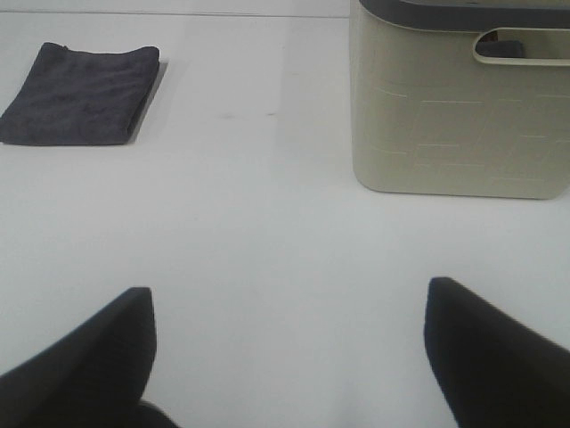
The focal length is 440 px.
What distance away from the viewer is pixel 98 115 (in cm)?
52.0

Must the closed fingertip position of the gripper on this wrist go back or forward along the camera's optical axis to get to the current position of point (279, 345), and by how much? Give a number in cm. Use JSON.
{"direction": "forward", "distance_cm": 24.4}

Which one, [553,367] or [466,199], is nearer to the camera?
[553,367]

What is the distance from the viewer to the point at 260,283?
0.399 metres

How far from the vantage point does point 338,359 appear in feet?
1.168

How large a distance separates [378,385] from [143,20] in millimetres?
593

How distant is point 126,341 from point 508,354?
0.254 feet

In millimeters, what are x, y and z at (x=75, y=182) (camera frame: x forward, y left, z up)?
(476, 223, 17)

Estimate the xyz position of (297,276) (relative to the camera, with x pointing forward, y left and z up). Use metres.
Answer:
(0.402, -0.011, -0.071)

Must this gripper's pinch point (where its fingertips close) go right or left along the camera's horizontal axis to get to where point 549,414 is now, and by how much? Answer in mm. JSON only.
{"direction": "right", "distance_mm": 41}

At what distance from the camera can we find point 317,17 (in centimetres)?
66.9

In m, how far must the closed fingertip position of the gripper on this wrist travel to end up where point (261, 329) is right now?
0.265

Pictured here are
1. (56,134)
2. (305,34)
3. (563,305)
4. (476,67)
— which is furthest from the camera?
(305,34)

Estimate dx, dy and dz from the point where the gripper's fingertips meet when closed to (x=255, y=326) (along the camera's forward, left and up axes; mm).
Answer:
(254, 25, -76)

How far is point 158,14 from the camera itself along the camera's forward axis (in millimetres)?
682

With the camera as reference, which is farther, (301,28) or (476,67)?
(301,28)

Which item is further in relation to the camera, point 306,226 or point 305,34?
point 305,34

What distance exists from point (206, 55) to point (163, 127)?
14.7cm

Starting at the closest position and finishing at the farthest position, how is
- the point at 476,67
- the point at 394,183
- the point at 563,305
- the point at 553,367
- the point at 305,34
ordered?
the point at 553,367 → the point at 476,67 → the point at 563,305 → the point at 394,183 → the point at 305,34

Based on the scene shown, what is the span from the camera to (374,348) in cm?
36.2

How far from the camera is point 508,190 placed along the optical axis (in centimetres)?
44.1

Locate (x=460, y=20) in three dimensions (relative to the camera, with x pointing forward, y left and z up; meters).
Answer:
(0.303, -0.118, 0.120)

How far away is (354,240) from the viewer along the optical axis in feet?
1.395

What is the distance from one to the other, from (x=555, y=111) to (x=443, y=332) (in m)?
0.324

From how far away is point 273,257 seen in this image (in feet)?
1.362

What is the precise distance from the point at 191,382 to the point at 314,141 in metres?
0.283

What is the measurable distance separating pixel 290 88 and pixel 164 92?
0.526 ft
